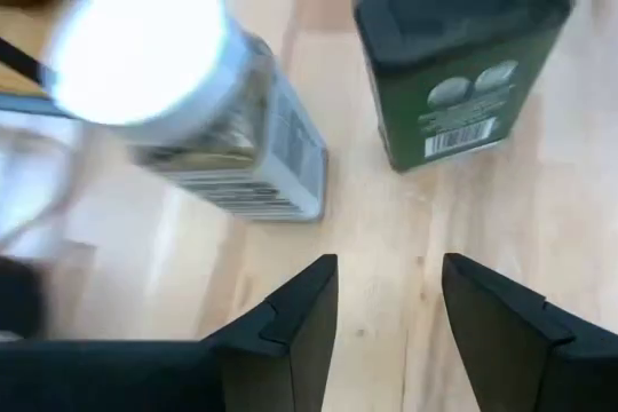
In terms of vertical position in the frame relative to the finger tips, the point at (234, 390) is further down.
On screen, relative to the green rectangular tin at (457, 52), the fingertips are lower.
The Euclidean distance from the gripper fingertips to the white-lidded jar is 3 inches.
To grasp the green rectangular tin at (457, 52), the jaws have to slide right.
